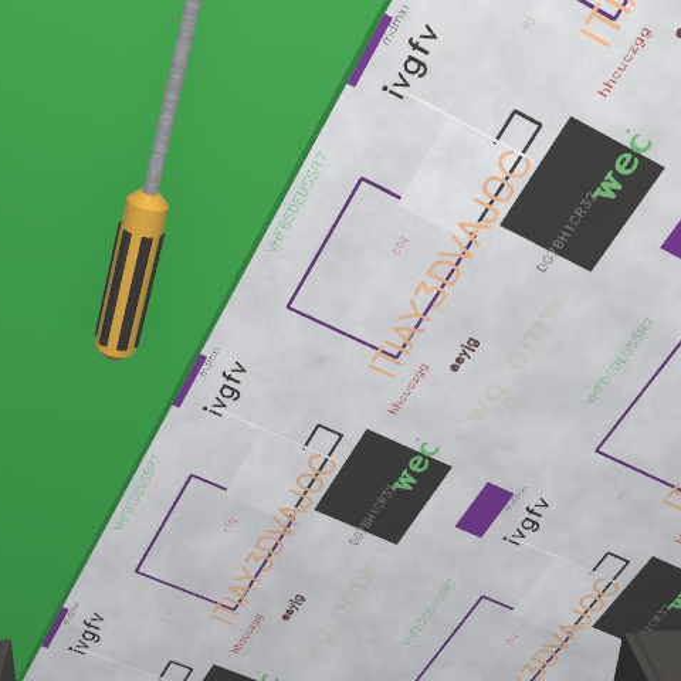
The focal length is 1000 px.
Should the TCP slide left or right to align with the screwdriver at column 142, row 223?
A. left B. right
A
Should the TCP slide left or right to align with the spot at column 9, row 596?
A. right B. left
B
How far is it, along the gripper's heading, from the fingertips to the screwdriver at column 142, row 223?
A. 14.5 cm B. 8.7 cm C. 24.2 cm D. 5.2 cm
A
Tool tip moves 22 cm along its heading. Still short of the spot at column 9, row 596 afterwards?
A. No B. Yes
A
